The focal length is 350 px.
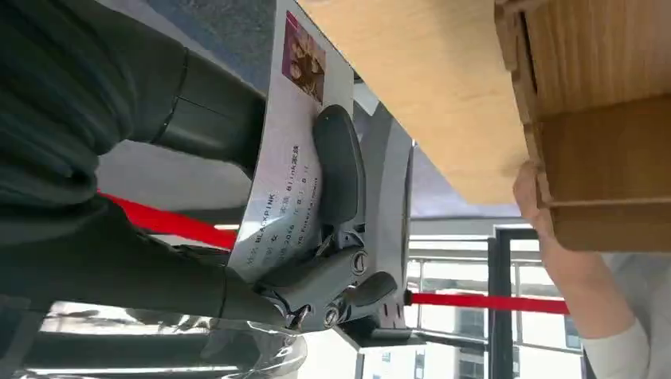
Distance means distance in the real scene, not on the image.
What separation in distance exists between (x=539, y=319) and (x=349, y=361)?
177.4cm

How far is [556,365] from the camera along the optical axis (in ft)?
8.987

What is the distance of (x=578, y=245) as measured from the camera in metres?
0.181

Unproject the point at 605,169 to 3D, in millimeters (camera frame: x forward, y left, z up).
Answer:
(165, -131, 10)

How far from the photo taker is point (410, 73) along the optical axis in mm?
274

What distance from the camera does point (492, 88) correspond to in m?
0.279

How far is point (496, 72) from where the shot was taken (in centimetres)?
26.0

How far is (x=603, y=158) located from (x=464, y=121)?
0.172 meters

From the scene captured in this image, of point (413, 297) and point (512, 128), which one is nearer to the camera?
point (512, 128)

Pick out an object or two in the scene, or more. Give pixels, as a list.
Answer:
- white printed card (288, 166)

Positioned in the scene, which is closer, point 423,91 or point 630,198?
point 630,198

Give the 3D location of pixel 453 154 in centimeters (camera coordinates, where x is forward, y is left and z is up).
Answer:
(39.7, -13.7, 4.0)

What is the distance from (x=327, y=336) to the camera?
10.321 ft

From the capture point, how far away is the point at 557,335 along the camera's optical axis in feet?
9.170

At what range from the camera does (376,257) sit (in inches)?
46.17

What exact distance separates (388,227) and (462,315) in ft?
8.096

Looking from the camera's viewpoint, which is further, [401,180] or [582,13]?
[401,180]

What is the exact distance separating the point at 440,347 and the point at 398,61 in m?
3.541
